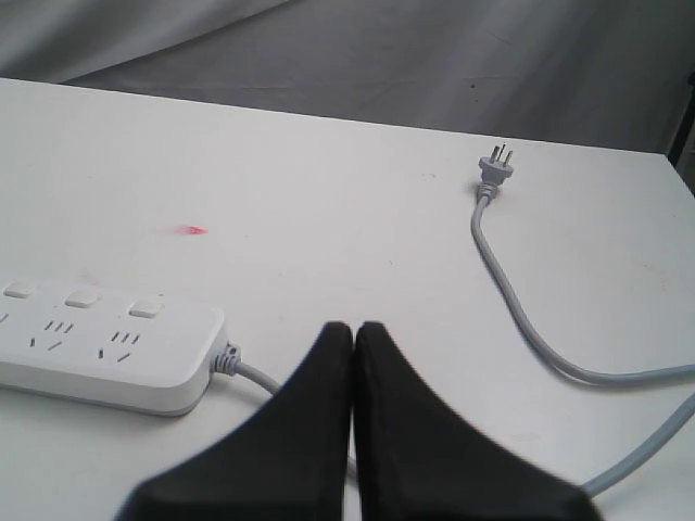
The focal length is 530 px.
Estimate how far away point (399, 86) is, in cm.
118.7
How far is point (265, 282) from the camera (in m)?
0.407
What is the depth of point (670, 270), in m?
0.450
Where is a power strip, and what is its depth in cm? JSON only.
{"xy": [103, 347], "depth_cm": 30.0}
